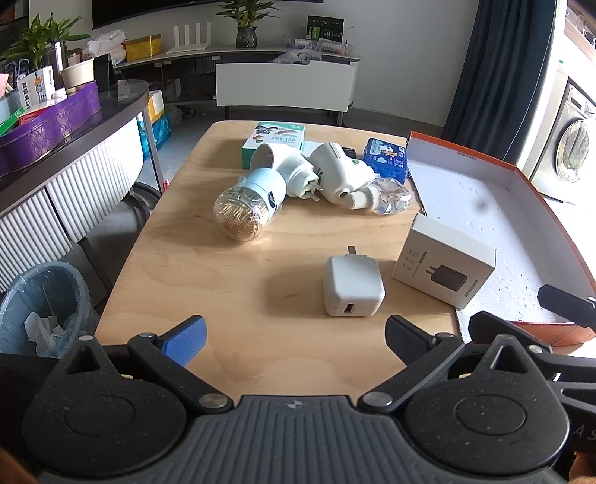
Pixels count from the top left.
**Question:** How much farther off is point 460,131 than the wooden table located at 231,282? Measure in inches.
**Answer:** 39.9 inches.

**Question:** Does the gap between the lens and point 286,238 exceed 20 inches?
**Answer:** No.

**Question:** checking depth order, point 138,269 or point 400,142 nearer the camera?
**Answer:** Point 138,269.

**Question:** How far does the camera sit from point 441,308? Measure in inches.
**Answer:** 8.4 inches.

**Question:** Of point 171,111 and point 187,394, which is a longer way from the camera?
**Answer:** Point 171,111.

**Question:** How far off is point 187,394 from the wooden table located at 231,282? Measure in inches.
**Answer:** 6.2 inches.

